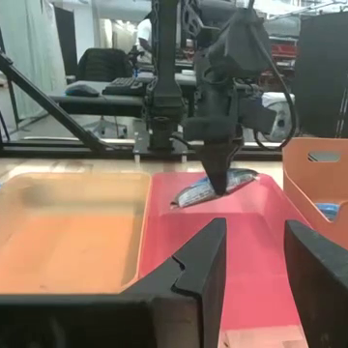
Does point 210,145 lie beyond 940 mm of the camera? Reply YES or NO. NO
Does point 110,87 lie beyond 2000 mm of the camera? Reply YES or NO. NO
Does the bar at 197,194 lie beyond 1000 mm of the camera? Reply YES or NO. NO
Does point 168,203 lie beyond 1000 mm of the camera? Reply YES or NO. NO
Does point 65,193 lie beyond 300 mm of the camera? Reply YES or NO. YES
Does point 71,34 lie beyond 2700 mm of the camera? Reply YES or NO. YES
